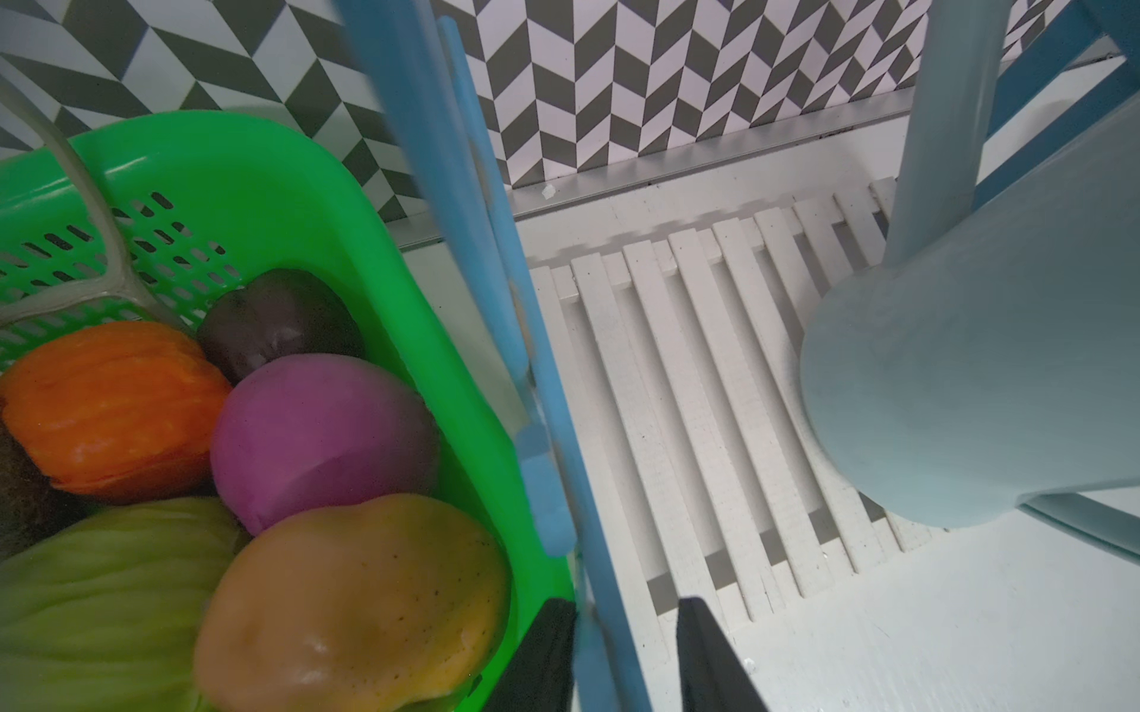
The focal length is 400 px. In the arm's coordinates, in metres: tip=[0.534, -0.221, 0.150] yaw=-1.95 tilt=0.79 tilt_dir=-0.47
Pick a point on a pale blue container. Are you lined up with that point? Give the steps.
Pale blue container: pixel (987, 369)
Where the gripper would land if lowered vertically: (585, 589)
Error right in the picture ≈ 0.158 m
Error up in the picture ≈ 0.064 m
Picture right, in the arm's axes = (cos(yaw), sin(yaw)) = (cos(-1.95), sin(-1.95)) = (-0.370, -0.929)
Picture up, in the arm's axes = (-sin(yaw), cos(yaw)) = (0.929, -0.370)
Move = error right · picture right + error up · picture up = 0.158 · (-0.370, -0.929) + 0.064 · (0.929, -0.370) = (0.001, -0.170) m
New position = tip + move = (0.534, -0.221) + (0.001, -0.170) = (0.535, -0.391) m
Distance to move = √(0.001² + (-0.170)²) = 0.170 m
Lined up (within 0.02 m)? 0.170 ≥ 0.02, so no
